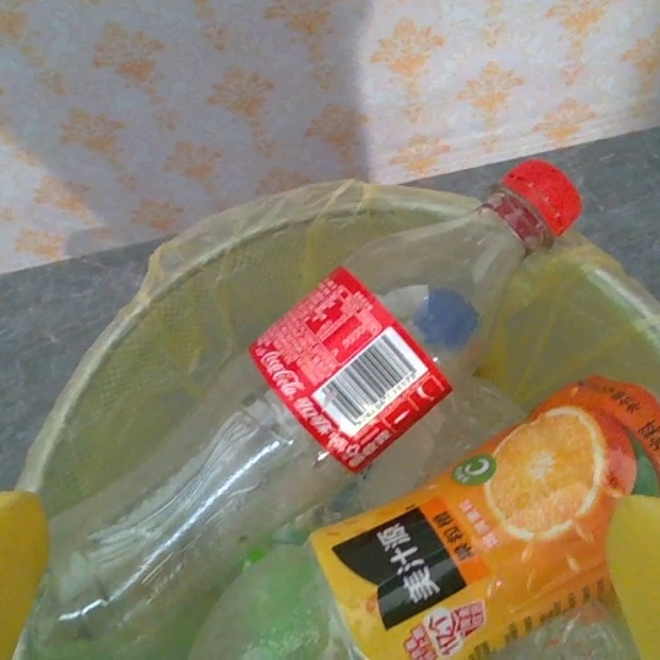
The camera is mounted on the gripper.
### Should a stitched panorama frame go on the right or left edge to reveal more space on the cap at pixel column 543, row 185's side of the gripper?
Right

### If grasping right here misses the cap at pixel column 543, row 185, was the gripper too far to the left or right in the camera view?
Left

